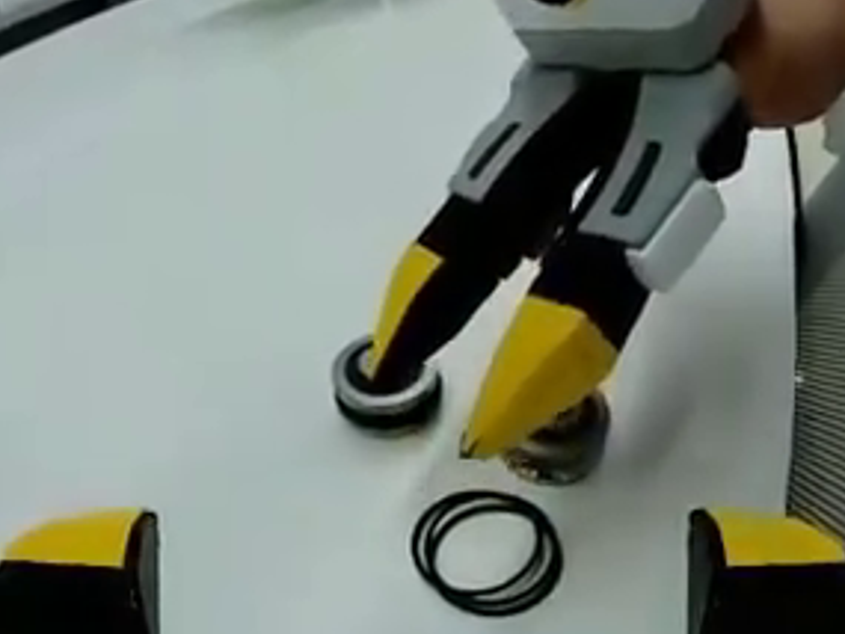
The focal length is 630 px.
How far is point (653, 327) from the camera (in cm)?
28.1
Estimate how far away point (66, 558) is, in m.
0.077
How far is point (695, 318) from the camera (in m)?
0.284
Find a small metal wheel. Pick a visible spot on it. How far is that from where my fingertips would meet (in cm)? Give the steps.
Where the fingertips would meet: pixel (467, 525), depth ≈ 11.6 cm
Small metal wheel: pixel (386, 413), depth ≈ 22.9 cm
Forward = object depth − fingertip depth = 22.9 − 11.6 = 11.3 cm
Right of the fingertips ≈ -2.7 cm
Down from the fingertips ≈ 1.0 cm
Total distance = √(forward² + right² + down²) = √(11.3² + (-2.7)² + 1.0²) = 11.7 cm
